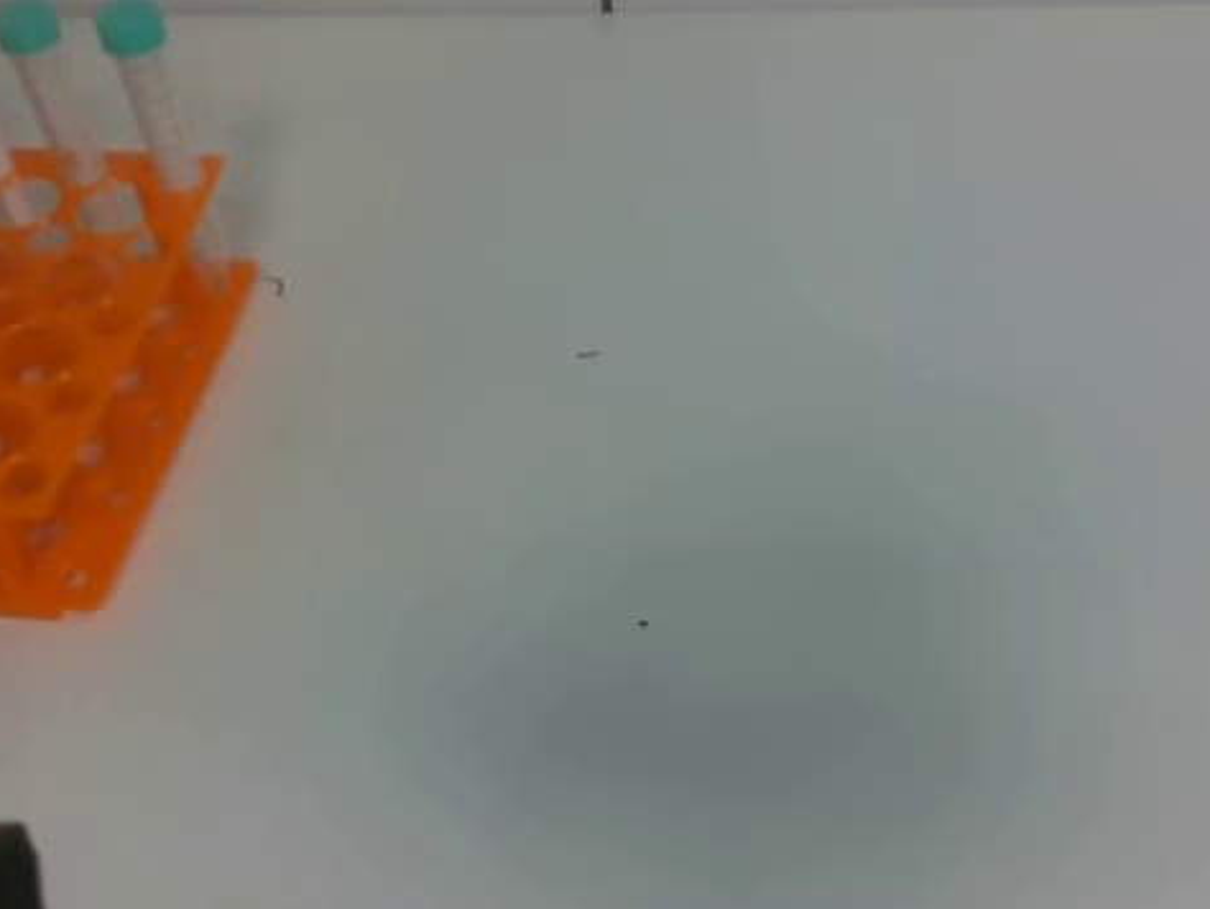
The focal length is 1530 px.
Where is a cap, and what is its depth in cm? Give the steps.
Pixel: (131, 24)
Edges: (98, 32), (163, 21)
Apparent span = sqrt((163 - 98)^2 + (32 - 21)^2) = 66 px
True span: about 2.1 cm
Distance = focal length * true span / apparent span = 1530 * 2.1 / 66 = 48.7 cm
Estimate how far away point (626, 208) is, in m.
0.601
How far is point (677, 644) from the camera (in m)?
0.458
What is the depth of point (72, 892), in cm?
41.6
